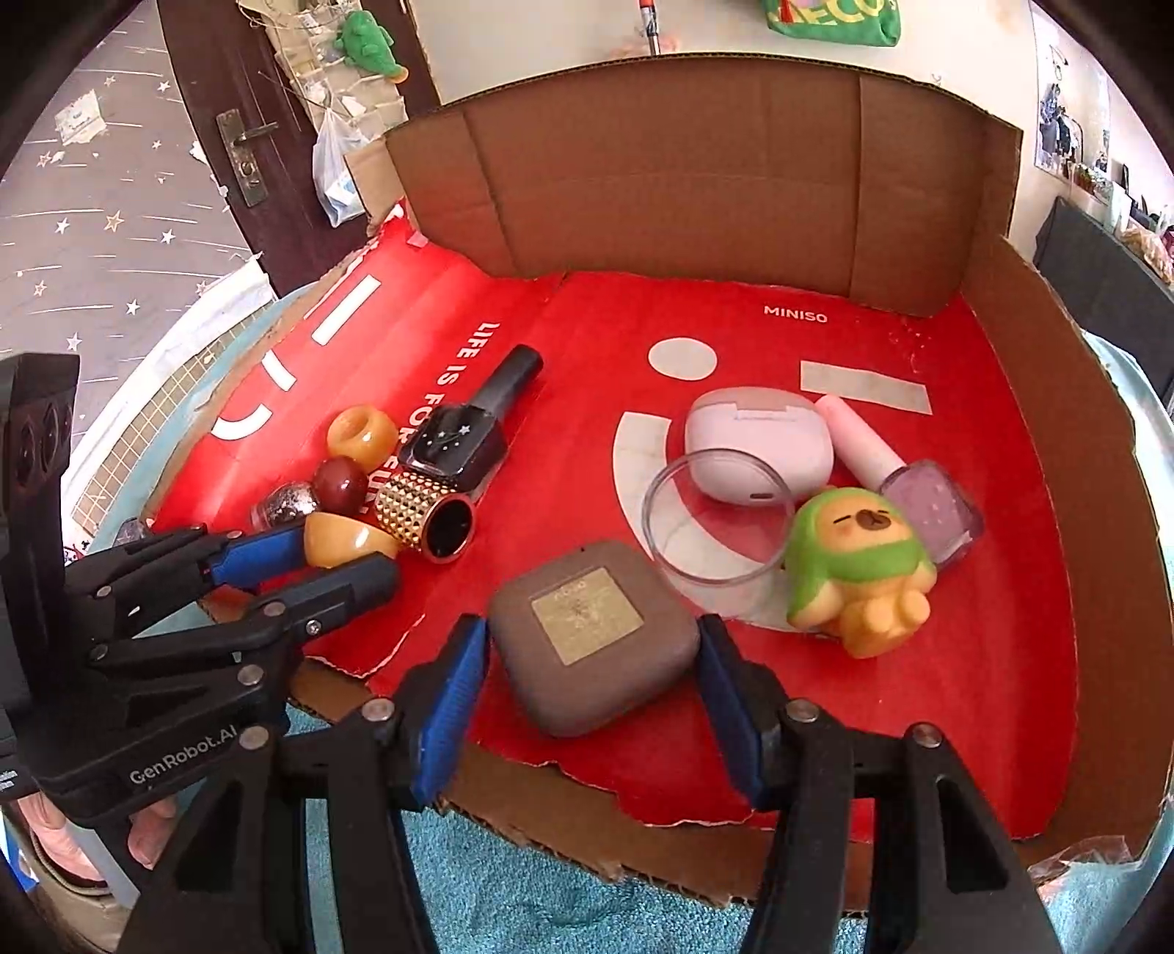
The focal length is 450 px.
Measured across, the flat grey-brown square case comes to 47 mm.
